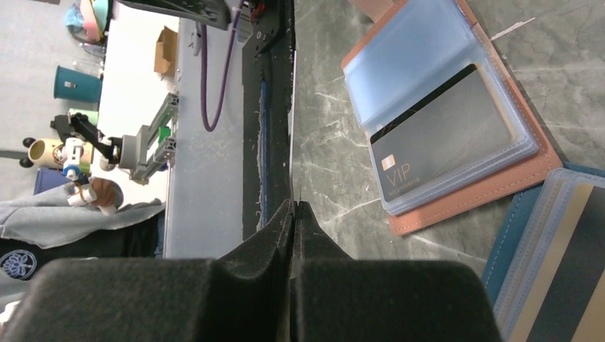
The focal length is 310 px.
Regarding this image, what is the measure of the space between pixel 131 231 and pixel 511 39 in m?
1.144

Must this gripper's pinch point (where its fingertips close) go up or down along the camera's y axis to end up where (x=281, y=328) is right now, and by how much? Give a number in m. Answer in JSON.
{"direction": "down", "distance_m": 0.017}

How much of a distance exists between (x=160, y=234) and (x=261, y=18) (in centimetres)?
87.6

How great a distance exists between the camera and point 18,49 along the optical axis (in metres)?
2.223

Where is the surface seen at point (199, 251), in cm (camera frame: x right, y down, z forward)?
(-18.7, 14.2, 53.1)

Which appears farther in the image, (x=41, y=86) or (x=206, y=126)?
(x=41, y=86)

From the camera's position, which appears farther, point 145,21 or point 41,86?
point 145,21

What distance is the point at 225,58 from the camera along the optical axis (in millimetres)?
540

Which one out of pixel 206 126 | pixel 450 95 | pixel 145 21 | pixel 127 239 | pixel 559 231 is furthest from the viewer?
pixel 145 21

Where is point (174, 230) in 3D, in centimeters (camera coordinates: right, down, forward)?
(-29.2, 13.3, 67.4)

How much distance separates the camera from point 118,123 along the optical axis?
92.12 inches

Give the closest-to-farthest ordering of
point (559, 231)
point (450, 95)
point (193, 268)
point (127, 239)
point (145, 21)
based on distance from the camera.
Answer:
point (193, 268)
point (559, 231)
point (450, 95)
point (127, 239)
point (145, 21)

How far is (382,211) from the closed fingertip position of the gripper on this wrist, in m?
0.102

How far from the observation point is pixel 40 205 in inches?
35.98

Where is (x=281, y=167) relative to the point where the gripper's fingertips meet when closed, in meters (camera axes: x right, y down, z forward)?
(-0.024, -0.021, 0.201)

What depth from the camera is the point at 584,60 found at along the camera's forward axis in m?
0.145

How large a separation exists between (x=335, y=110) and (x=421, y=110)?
103 millimetres

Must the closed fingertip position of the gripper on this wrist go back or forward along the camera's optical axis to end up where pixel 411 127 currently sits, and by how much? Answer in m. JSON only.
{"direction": "forward", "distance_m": 0.053}

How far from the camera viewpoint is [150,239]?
103.4cm

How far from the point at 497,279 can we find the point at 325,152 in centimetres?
17.3

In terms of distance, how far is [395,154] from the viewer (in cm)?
21.0

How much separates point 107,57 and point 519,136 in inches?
115.97

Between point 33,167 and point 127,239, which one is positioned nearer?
point 127,239

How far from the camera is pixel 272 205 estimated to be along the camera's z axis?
0.355 meters

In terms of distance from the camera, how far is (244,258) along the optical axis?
79 millimetres

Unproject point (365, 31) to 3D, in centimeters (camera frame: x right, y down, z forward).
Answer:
(5.0, -12.0, 26.8)

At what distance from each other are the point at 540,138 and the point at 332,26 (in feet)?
0.728
